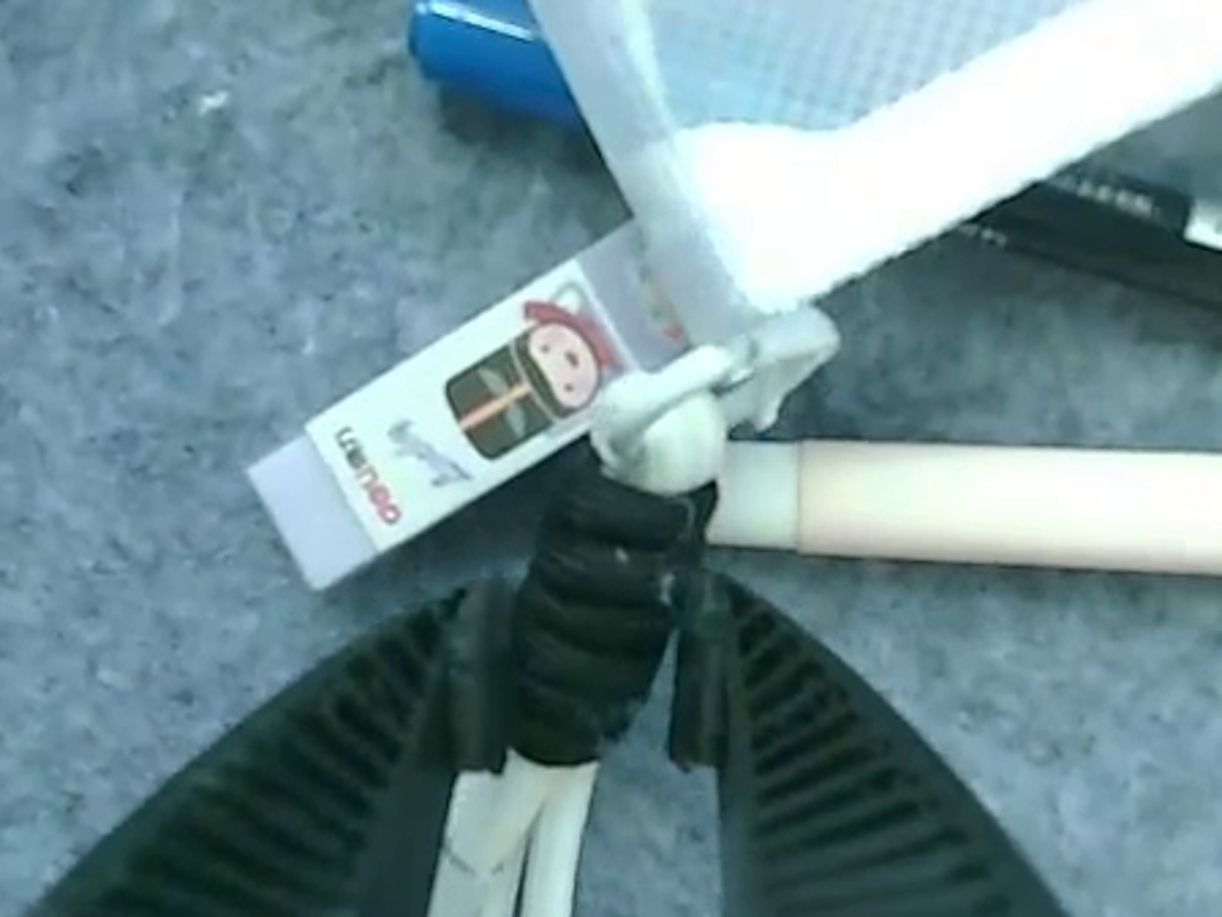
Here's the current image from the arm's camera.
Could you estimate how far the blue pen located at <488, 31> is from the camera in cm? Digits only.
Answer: 12.7
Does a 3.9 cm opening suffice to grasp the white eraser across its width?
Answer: yes
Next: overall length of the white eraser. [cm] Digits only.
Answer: 4.7
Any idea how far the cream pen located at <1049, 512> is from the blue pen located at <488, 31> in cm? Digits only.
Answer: 7.5
